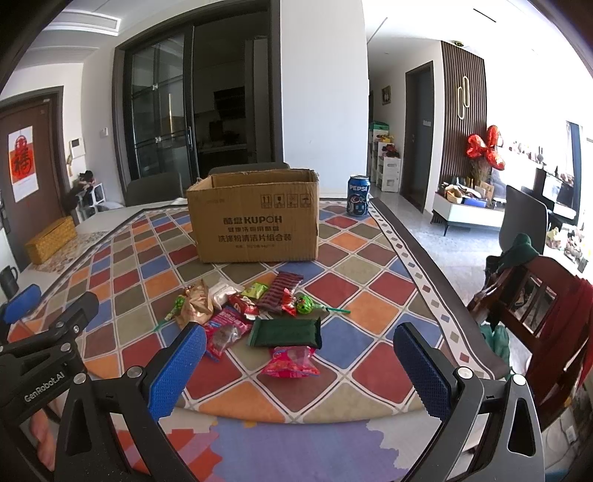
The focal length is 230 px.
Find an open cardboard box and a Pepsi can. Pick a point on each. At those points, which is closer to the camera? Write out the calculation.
Open cardboard box: pixel (255, 219), depth ≈ 37.6 cm
Pepsi can: pixel (358, 195), depth ≈ 59.3 cm
Compare the depths: 37.6 < 59.3
Closer to the camera: open cardboard box
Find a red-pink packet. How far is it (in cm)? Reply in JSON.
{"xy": [224, 329], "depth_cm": 27.0}
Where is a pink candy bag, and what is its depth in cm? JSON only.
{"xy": [291, 361], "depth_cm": 20.8}
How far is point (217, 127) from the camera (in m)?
3.150
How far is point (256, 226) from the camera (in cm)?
38.3
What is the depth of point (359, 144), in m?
1.441
